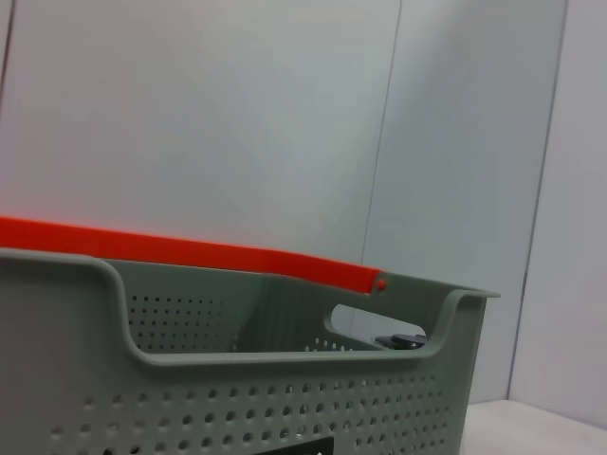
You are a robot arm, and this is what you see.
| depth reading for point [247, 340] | 0.549 meters |
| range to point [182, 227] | 0.521 meters |
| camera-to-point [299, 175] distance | 0.599 meters |
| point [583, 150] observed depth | 0.880 meters |
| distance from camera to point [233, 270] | 0.540 meters |
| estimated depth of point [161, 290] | 0.498 meters |
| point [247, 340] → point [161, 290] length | 0.101 meters |
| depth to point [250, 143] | 0.557 meters |
